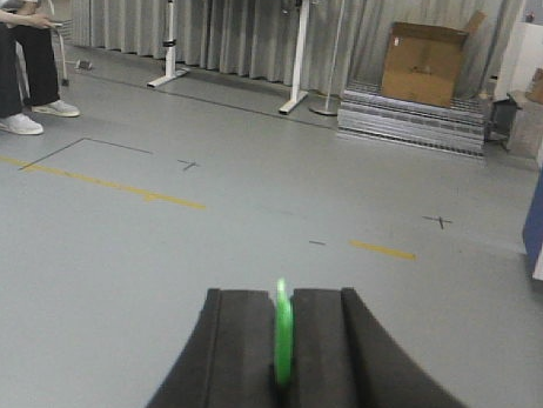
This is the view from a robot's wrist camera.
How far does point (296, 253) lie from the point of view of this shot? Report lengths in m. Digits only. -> 2.33
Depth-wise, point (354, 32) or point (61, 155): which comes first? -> point (61, 155)
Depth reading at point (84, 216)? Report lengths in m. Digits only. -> 2.40
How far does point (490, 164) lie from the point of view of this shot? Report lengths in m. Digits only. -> 3.54
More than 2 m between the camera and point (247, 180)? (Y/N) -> Y
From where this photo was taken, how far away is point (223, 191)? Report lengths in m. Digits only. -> 2.78
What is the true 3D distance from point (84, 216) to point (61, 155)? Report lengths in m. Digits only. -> 0.67
